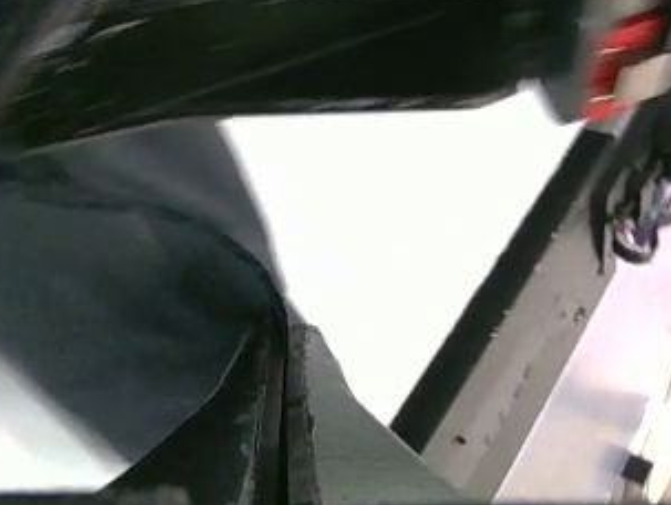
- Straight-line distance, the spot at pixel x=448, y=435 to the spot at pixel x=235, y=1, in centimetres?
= 29.6
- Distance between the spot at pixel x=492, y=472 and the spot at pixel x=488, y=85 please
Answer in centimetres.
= 35.6
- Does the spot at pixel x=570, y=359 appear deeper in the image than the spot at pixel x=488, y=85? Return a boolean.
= true
